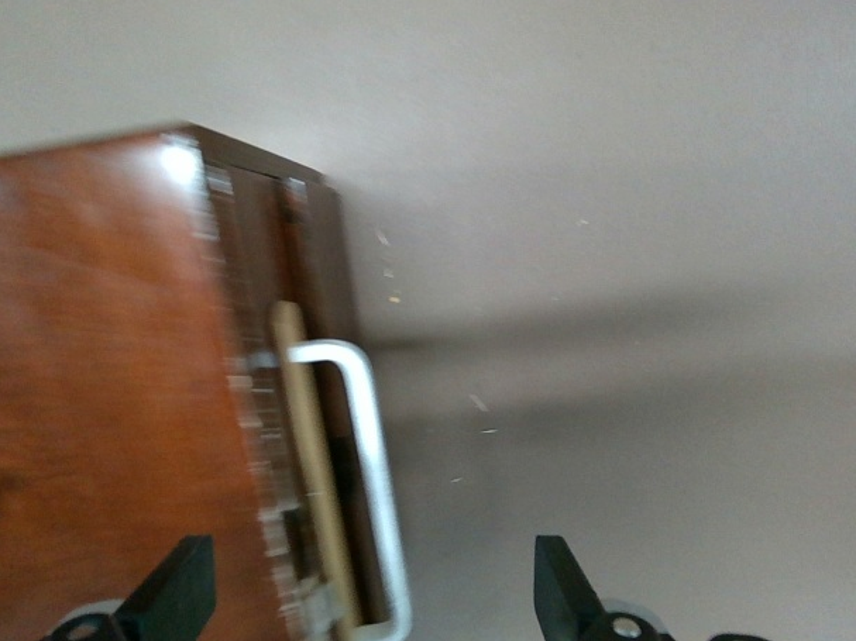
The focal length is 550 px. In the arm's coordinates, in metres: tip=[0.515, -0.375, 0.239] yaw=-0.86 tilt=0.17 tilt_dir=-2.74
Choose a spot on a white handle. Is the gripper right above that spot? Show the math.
White handle: at (374, 638)
Where the gripper would land: (412, 342)
Gap right in the image ≈ -0.014 m
Gap up in the image ≈ -0.117 m
Image right, in the arm's axes = (cos(yaw), sin(yaw)) = (cos(-0.86), sin(-0.86)) = (0.652, -0.758)
Image up, in the arm's axes = (-sin(yaw), cos(yaw)) = (0.758, 0.652)
Move = gap right × image right + gap up × image up = -0.014 × (0.652, -0.758) + (-0.117) × (0.758, 0.652) = (-0.098, -0.066) m
New position = tip + move = (0.515, -0.375) + (-0.098, -0.066) = (0.417, -0.441) m
Distance to move = √((-0.098)² + (-0.066)²) = 0.118 m
Lined up (within 0.02 m)? 0.118 ≥ 0.02, so no
